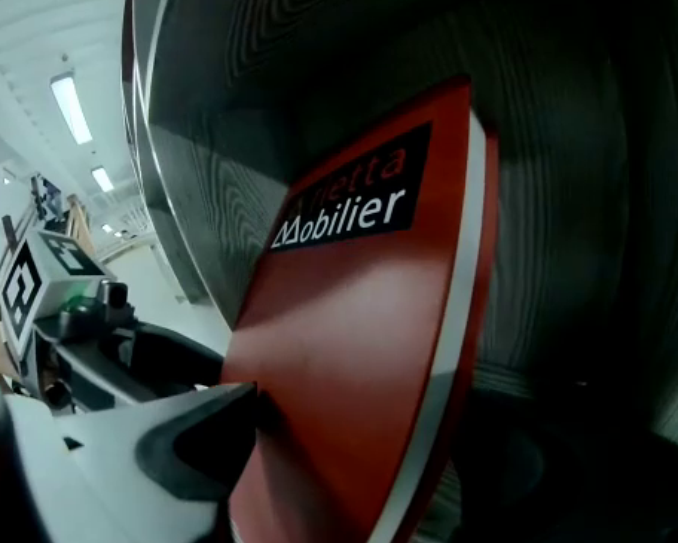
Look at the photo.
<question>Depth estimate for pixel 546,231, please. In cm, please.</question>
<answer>It's roughly 10.2 cm from the lens.</answer>
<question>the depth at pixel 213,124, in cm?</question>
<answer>15.3 cm from the camera.</answer>
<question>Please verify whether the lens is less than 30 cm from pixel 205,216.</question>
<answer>Yes</answer>
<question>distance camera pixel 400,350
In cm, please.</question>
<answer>Roughly 5.9 cm.</answer>
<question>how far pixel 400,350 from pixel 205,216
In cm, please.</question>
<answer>That's roughly 17.6 cm.</answer>
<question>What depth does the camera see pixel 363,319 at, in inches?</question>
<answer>2.9 in.</answer>
